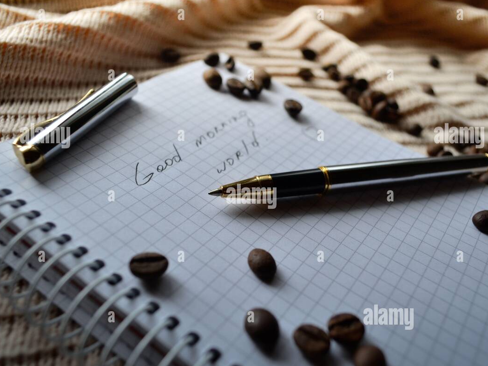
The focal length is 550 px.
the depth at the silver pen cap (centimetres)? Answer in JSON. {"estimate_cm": 20.3}
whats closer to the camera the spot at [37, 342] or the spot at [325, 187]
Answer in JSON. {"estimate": "spot at [37, 342]"}
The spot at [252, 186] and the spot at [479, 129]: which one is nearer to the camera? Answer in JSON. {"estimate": "spot at [252, 186]"}
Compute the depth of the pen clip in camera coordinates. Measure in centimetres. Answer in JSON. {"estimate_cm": 18.9}
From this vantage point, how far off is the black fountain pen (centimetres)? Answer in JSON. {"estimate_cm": 20.7}
